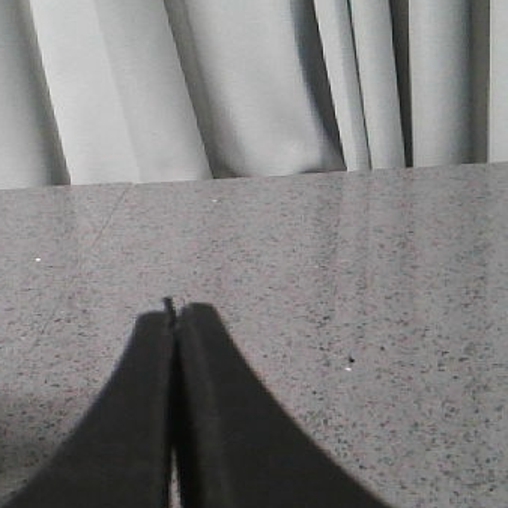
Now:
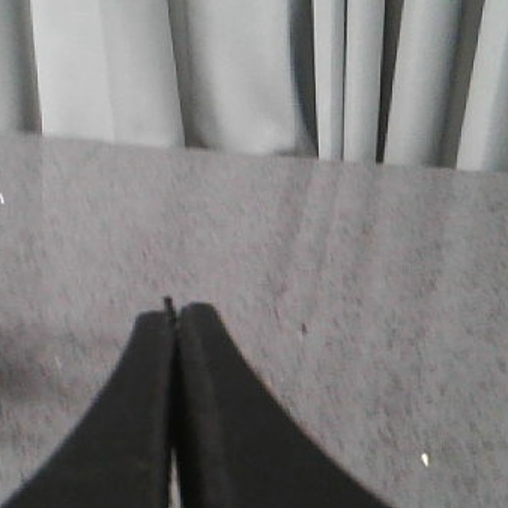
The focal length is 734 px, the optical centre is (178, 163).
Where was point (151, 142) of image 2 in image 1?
[177, 178]
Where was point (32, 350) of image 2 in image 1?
hidden
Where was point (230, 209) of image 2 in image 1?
[263, 239]
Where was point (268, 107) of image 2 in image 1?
[288, 126]
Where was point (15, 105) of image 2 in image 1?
[40, 160]
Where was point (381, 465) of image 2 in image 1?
[445, 499]
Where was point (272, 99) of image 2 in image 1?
[292, 118]
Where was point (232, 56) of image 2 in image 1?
[245, 81]
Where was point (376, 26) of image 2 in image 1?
[385, 32]
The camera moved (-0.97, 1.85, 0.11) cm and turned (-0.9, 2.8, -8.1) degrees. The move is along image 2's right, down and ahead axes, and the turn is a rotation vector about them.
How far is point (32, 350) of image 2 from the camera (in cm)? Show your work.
Same point in image 1: hidden, so can't triangulate
Depth ≈ 36.0 cm
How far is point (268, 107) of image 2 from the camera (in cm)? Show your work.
Same point in image 1: (288, 126)
Lens distortion: small
Corrected for the turn = (288, 126) rotated by (0.9, -2.8, 8.1) degrees = (257, 128)
Shift in y = 128 - 107 = 21 px
Pixels from centre = 128 - 163 = -35 px
Depth = (focal length * move down - pixels from centre * move ahead) / shift = (734 * 1.85 - (-35) * 0.11) / 21 = (1357.9 - (-3.85)) / 21 = 1361.75 / 21 = 64.8 cm
